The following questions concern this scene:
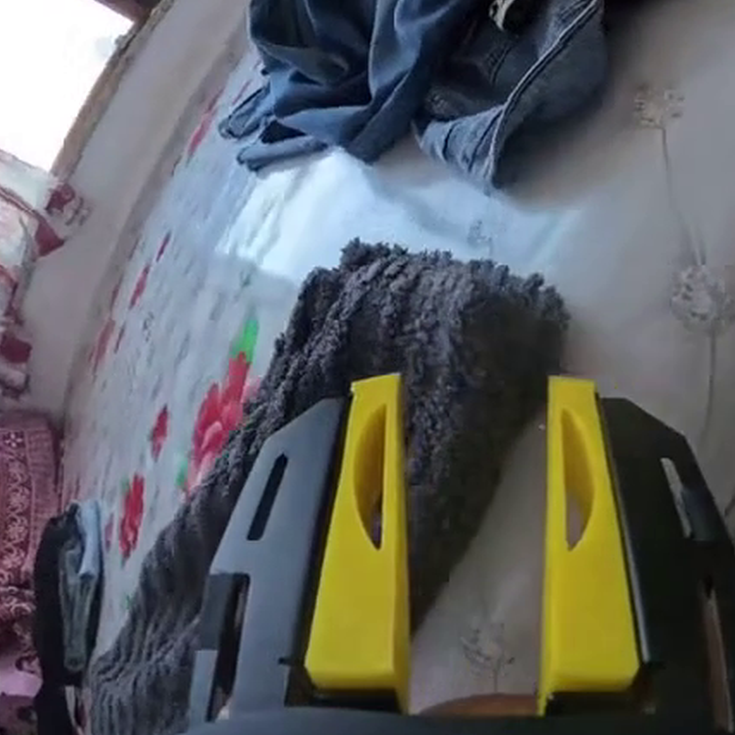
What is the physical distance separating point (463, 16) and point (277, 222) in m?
0.334

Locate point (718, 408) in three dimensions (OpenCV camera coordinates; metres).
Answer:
(0.138, 0.015, 0.158)

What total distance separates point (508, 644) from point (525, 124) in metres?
0.267

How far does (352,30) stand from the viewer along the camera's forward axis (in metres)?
0.386

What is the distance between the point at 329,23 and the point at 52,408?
1978 millimetres

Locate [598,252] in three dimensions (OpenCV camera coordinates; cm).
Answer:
(10.8, -5.7, 21.0)

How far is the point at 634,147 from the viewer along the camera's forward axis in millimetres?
208

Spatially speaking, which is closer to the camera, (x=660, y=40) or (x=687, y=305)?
(x=687, y=305)

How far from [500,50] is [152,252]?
47.73 inches

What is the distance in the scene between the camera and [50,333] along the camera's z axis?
173.0 centimetres

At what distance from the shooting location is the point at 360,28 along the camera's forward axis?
38.7 centimetres

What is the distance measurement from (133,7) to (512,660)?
2.322 metres

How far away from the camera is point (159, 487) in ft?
2.055

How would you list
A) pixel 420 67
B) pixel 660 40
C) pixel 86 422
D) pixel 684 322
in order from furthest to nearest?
pixel 86 422
pixel 420 67
pixel 660 40
pixel 684 322

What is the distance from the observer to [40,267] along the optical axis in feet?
5.310

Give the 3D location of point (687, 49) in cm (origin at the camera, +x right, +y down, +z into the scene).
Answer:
(16.7, -18.2, 19.7)

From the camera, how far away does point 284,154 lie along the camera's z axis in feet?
1.980

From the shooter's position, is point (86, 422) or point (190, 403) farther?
point (86, 422)

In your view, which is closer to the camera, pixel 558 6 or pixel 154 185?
pixel 558 6

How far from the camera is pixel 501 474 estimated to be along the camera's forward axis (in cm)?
21.2

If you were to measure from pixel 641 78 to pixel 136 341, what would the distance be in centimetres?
109.1

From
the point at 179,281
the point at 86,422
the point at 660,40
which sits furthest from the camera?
the point at 86,422

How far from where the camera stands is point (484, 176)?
10.39 inches
